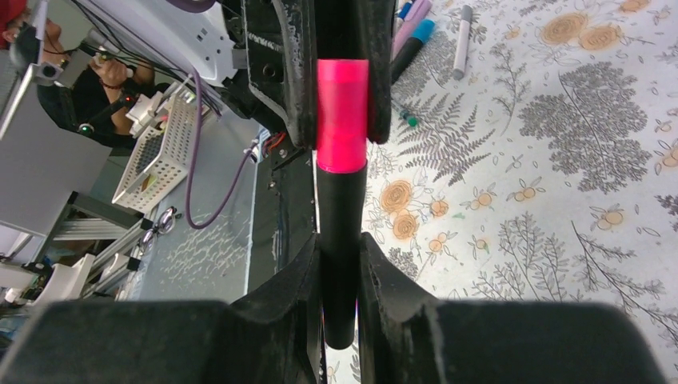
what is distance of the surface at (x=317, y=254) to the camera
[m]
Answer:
Its depth is about 0.115 m.
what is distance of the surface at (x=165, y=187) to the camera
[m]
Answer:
Its depth is about 0.837 m.
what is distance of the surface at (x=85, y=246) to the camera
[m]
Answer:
Its depth is about 2.492 m.
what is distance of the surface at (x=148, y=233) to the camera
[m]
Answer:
Its depth is about 0.777 m.
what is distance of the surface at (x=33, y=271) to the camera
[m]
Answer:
Its depth is about 0.905 m.
